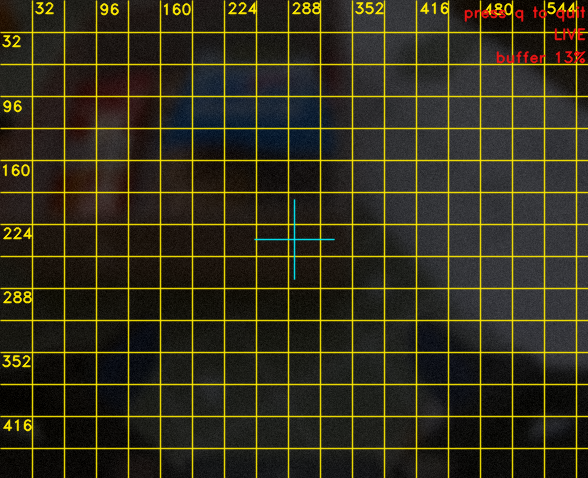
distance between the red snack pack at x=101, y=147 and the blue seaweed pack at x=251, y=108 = 10.7 cm.
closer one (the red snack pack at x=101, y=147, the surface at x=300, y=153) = The surface at x=300, y=153.
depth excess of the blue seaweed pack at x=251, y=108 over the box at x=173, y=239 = 4.0 cm.
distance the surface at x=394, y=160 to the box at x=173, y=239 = 14.8 cm.
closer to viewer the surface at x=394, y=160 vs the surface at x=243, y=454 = The surface at x=243, y=454.
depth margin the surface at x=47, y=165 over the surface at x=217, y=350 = 4.6 cm.
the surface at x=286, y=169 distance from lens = 27.1 cm.
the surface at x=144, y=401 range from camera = 23.2 cm.
